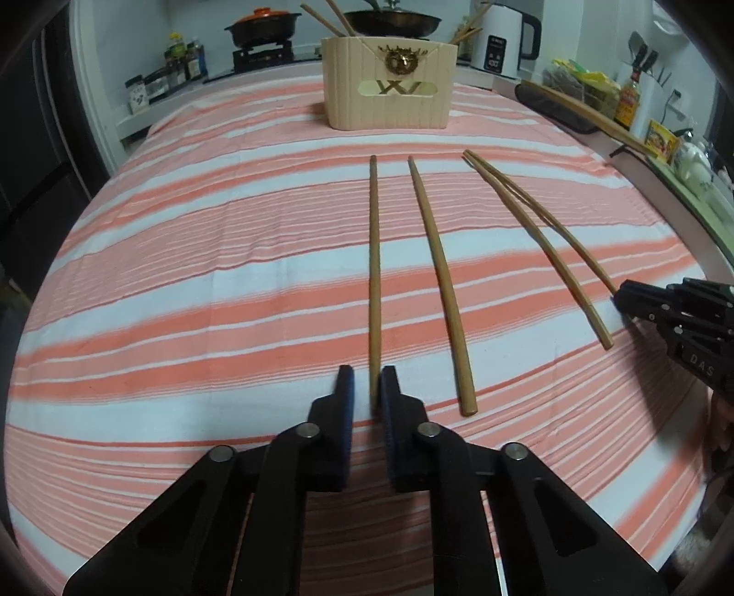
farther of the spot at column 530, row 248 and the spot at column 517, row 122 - the spot at column 517, row 122
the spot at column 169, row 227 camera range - 19.5 centimeters
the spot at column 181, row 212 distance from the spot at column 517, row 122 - 52.3 centimeters
